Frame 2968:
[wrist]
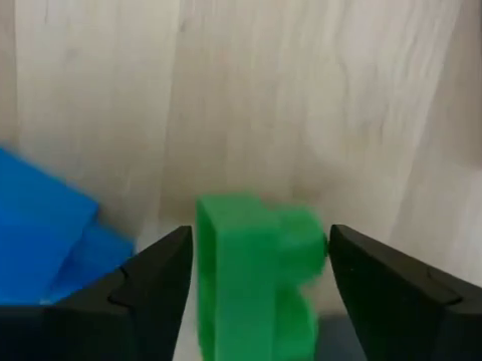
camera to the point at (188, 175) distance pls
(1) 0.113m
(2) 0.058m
(1) 0.113m
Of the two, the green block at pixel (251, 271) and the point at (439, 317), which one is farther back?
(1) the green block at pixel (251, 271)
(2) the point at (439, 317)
(1) the green block at pixel (251, 271)
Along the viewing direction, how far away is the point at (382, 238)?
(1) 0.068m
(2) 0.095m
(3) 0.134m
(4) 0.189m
(3) 0.134m
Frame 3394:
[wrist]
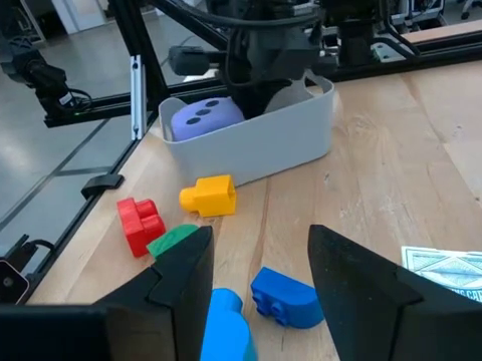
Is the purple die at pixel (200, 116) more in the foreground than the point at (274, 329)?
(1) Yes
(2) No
(2) No
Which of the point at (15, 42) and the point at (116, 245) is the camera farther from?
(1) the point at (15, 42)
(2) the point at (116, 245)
(1) the point at (15, 42)
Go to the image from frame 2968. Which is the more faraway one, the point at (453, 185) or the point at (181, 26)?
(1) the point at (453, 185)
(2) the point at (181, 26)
(1) the point at (453, 185)
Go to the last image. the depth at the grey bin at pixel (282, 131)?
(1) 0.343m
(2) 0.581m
(1) 0.343m
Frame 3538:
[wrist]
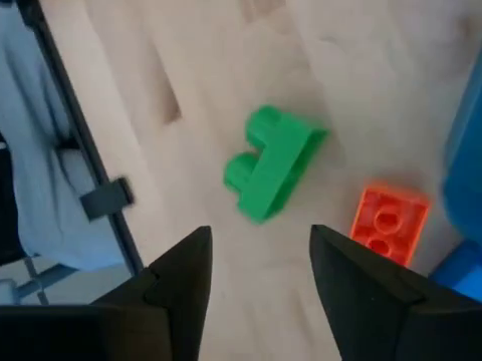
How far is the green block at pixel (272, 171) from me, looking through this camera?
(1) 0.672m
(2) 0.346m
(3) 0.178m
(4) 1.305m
(3) 0.178m
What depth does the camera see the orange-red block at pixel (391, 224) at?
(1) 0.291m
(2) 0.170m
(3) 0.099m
(2) 0.170m
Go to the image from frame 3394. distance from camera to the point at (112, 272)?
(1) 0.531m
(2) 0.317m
(2) 0.317m
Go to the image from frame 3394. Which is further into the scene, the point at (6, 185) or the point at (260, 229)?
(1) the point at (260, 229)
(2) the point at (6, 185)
(2) the point at (6, 185)
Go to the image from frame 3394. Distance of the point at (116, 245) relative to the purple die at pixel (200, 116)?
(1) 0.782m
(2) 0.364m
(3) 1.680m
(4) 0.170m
(4) 0.170m
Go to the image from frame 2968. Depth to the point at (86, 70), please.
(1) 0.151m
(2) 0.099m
(2) 0.099m
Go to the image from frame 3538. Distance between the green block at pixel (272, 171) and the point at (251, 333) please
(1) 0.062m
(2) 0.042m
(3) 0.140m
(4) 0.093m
(3) 0.140m
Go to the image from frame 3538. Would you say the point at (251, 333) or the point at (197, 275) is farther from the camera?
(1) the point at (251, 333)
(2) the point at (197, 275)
(1) the point at (251, 333)
